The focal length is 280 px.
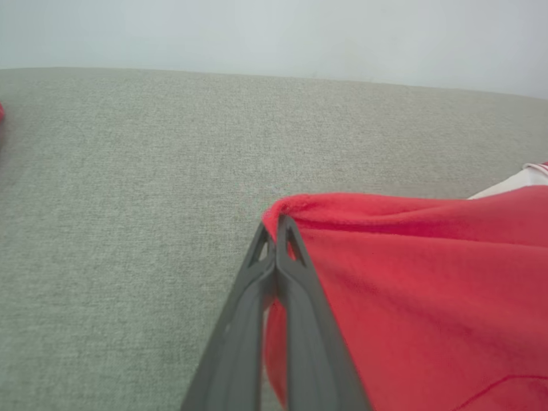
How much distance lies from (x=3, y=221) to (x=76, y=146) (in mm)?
68

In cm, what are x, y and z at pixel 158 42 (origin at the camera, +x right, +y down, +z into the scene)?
(-16.7, -23.8, 40.3)

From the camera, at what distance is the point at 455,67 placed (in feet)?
1.514

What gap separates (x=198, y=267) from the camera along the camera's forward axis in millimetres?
143

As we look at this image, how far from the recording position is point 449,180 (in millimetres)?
207

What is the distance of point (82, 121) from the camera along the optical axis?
209mm

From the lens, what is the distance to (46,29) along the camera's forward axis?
376mm

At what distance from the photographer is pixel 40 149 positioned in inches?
7.34

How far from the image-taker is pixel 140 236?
151mm

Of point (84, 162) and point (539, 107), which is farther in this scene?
point (539, 107)

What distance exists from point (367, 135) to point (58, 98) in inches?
10.23

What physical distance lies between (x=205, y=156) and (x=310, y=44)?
1.071 feet

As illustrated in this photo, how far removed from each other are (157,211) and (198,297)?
2.34 inches

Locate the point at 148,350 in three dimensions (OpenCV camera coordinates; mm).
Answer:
(-56, 65, 118)

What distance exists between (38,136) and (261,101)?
17.3 centimetres

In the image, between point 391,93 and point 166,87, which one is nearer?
point 166,87

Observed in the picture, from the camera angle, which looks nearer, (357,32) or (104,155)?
(104,155)

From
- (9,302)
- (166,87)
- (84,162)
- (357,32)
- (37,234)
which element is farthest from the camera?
(357,32)

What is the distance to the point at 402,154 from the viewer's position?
0.720ft

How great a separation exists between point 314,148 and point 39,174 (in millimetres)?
187

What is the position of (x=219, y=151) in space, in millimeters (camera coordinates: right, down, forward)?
(-39, -38, 198)

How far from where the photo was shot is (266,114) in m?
0.234

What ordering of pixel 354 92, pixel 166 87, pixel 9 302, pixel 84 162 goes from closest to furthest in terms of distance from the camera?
pixel 9 302 → pixel 84 162 → pixel 166 87 → pixel 354 92
